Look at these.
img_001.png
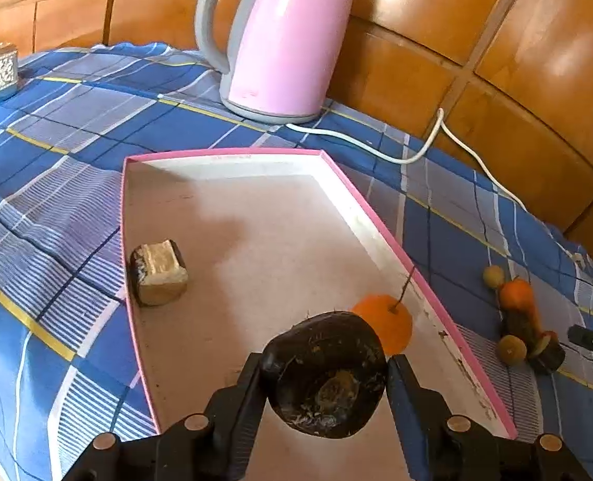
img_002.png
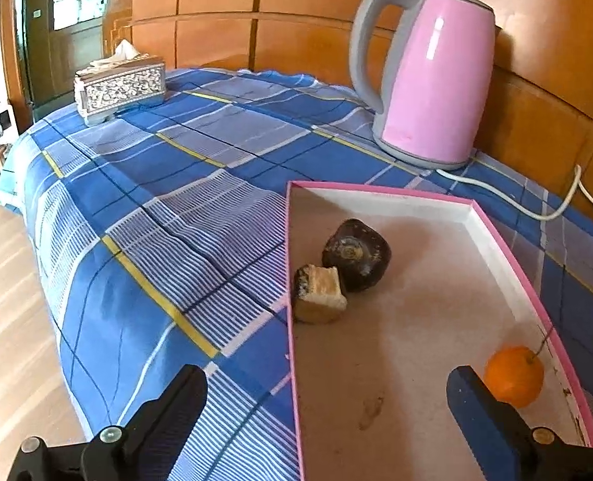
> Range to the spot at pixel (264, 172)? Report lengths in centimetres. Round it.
Approx. 35 centimeters.
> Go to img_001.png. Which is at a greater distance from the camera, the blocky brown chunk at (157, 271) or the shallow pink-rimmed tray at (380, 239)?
The shallow pink-rimmed tray.
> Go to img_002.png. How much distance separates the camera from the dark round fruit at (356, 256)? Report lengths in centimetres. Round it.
Approx. 21 centimeters.
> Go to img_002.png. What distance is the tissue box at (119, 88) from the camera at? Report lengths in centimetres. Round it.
Approx. 46 centimeters.
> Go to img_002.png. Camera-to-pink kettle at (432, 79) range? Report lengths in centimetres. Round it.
Approx. 32 centimeters.
